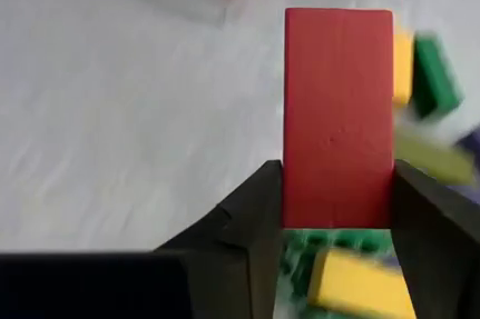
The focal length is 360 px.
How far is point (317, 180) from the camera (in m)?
0.10
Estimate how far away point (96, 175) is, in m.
0.22
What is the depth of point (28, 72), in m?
0.24
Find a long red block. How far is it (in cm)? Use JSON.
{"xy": [340, 113], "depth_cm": 9.7}
